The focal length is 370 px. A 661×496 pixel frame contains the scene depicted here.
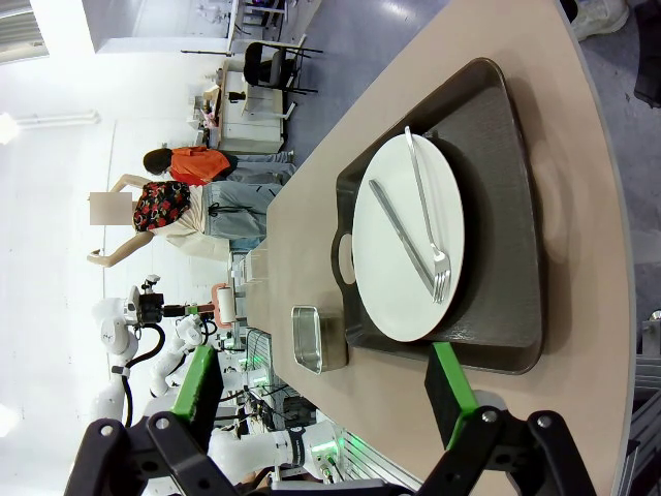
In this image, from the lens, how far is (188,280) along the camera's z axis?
4.560 meters

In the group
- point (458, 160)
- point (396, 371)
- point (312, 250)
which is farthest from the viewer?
point (312, 250)

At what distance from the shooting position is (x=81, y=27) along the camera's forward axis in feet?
9.728

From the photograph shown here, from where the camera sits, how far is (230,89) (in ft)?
13.388

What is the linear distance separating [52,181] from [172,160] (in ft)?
6.779

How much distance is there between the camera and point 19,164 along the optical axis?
143.77 inches

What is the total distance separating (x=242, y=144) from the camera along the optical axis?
164.48 inches

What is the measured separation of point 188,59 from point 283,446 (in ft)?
14.987

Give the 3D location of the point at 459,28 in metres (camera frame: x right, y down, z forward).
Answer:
(0.149, -0.264, 0.366)

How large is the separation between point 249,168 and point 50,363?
3606mm

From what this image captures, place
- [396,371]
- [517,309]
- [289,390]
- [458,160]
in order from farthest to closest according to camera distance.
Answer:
[289,390]
[396,371]
[458,160]
[517,309]

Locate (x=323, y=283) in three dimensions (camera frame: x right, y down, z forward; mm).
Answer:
(-17, 63, 790)

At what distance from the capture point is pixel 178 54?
391.7cm

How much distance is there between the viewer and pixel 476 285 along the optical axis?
14.29 inches

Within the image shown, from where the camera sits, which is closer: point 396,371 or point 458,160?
point 458,160

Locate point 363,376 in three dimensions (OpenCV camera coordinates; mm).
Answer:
(53, 207, 608)

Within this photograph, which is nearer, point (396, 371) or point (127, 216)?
point (396, 371)

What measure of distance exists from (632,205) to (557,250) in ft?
2.874

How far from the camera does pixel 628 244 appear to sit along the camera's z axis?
0.690ft

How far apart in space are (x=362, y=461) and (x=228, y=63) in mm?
4496

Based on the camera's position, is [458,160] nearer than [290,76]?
Yes

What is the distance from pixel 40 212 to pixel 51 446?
3163 millimetres

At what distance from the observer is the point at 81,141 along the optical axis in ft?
13.333
